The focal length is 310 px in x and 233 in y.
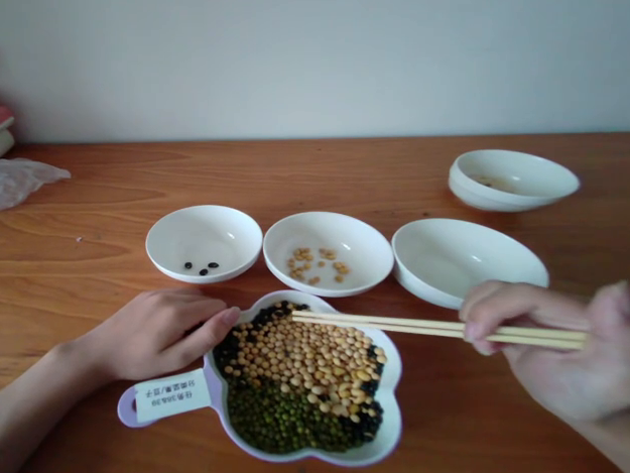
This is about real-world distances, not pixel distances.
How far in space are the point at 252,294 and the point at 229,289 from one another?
0.023 metres

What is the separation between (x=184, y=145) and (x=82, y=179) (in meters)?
0.200

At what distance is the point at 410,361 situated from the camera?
0.323m

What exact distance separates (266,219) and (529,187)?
33.1 cm

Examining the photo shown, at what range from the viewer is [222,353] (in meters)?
0.260

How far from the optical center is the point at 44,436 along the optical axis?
0.618ft

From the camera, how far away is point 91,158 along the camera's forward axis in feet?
1.461

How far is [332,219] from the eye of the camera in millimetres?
341

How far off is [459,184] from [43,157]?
2.104 ft

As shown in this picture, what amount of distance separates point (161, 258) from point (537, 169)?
1.534 ft

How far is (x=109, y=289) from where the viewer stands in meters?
0.291

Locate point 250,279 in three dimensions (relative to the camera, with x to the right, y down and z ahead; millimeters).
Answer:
(-72, 62, 343)

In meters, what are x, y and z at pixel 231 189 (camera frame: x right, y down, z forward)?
(-0.119, -0.090, 0.437)

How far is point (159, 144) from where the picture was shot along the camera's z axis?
517mm

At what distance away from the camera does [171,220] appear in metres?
0.302

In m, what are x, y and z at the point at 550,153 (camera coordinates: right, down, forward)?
(0.321, -0.164, 0.566)

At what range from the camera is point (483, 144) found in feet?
1.938
